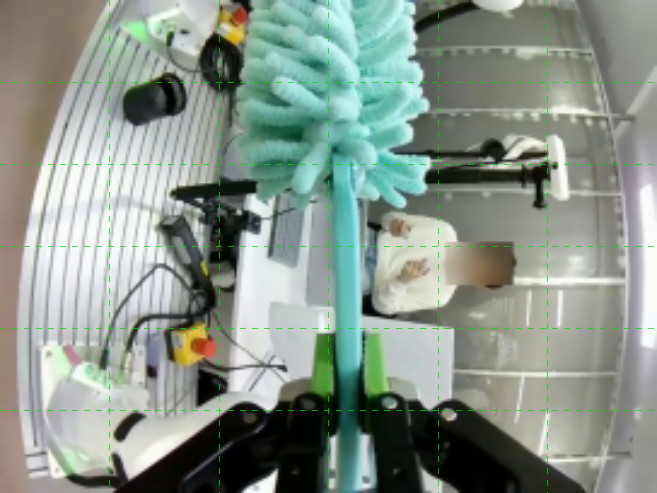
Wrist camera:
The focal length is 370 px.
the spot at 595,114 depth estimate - 218.0 centimeters
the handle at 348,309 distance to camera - 12.5 centimeters
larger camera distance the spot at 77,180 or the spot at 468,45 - The spot at 468,45
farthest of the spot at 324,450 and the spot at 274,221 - The spot at 274,221
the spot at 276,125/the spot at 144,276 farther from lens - The spot at 144,276
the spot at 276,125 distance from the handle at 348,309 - 7.9 centimeters
